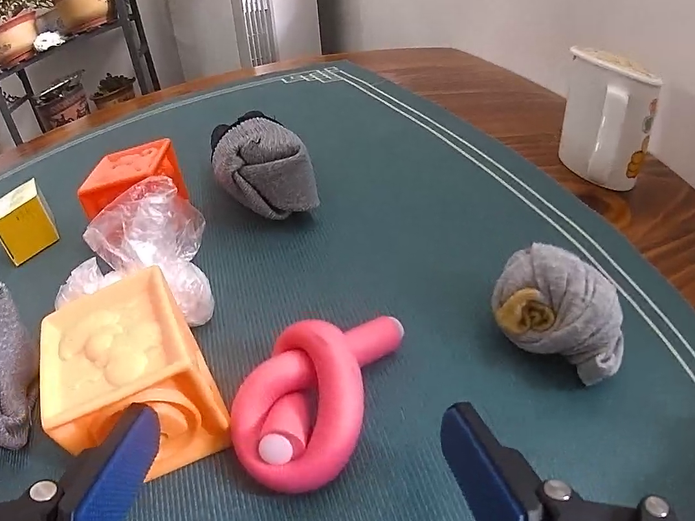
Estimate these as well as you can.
Q1. I'd like to know which is nearer the camera: the grey cloth ball at (262, 162) or the light orange cube at (118, 347).
A1. light orange cube

Q2. Measure the knotted pink foam tube at (287, 455) for me, longest side. Report lengths in inches. Number only.
A2. 2.3

Q3. Let me know the depth of the knotted pink foam tube at (287, 455). Report lengths in inches. Number only.
A3. 4.7

